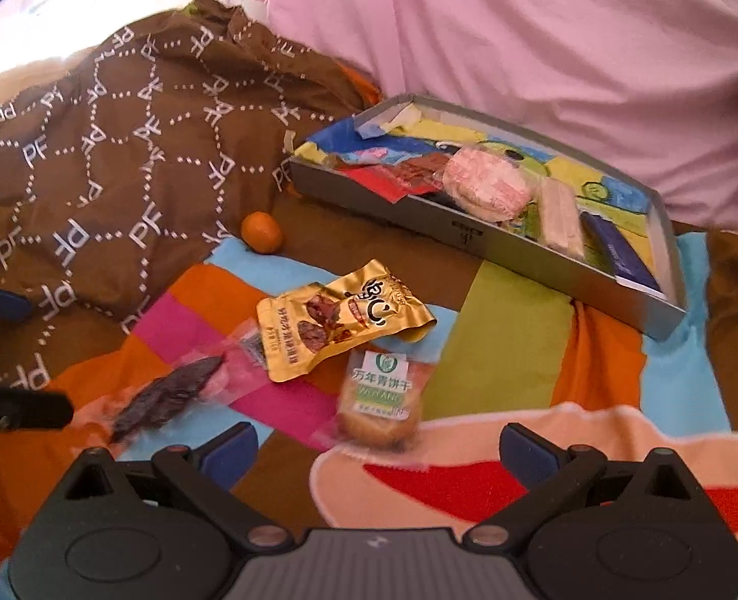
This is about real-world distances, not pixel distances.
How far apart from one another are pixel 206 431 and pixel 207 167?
0.233m

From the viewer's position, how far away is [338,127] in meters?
0.359

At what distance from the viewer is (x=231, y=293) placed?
0.255 metres

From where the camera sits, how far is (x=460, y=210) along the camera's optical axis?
11.26 inches

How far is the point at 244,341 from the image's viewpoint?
236mm

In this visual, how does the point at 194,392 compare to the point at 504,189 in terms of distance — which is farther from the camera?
the point at 504,189

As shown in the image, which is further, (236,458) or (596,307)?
(596,307)

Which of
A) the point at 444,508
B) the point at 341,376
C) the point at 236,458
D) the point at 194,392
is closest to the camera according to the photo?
the point at 236,458

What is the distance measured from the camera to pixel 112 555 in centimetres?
3.9

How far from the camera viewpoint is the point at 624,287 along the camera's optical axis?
8.63 inches

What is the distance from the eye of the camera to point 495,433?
201 millimetres

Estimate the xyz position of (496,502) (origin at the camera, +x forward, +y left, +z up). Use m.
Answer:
(0.171, -0.067, -0.106)

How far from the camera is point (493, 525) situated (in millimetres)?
55

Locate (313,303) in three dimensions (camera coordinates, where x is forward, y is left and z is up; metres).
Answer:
(0.243, 0.036, -0.002)

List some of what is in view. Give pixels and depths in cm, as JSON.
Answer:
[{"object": "striped cartoon bedspread", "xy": [518, 332], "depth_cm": 23.7}, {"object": "brown quilt", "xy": [100, 149], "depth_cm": 28.0}]

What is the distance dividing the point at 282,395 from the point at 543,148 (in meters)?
0.415

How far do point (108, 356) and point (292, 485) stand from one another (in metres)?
0.152

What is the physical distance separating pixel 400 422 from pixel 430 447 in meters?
0.025
